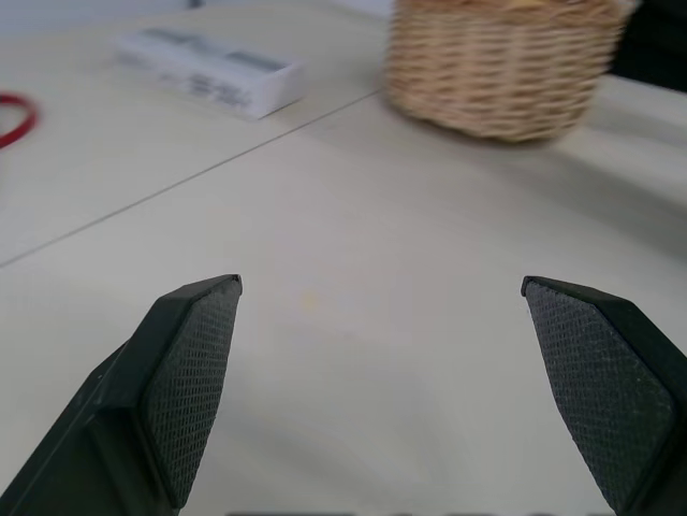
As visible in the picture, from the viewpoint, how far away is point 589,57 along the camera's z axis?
321 mm

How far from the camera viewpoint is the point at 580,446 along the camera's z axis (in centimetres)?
7.9

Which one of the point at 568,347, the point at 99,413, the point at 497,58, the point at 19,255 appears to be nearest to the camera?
the point at 99,413

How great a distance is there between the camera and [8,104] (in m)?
0.34

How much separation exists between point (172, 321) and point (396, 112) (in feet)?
1.20

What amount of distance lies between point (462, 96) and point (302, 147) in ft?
0.44

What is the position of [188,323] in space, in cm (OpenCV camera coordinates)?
(-2.6, 1.1, 7.1)

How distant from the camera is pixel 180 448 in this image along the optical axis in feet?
0.22

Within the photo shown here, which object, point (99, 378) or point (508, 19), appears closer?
point (99, 378)

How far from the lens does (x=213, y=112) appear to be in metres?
0.37

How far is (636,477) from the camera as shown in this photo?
2.51 inches

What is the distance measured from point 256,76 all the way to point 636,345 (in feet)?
1.15

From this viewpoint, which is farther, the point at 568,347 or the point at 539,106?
the point at 539,106

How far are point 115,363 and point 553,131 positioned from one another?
1.260 ft

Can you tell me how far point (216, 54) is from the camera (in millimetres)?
379

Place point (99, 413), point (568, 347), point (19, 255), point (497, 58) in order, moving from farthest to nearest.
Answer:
point (497, 58)
point (19, 255)
point (568, 347)
point (99, 413)

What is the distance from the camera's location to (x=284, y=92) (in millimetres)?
376

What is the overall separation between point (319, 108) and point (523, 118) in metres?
0.18

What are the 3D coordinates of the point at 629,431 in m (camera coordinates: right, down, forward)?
(0.045, 0.027, 0.065)

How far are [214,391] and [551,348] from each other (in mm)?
71

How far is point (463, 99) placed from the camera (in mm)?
336

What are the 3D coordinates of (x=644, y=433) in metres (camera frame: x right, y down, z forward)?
(0.045, 0.026, 0.062)

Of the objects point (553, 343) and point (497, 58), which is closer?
point (553, 343)
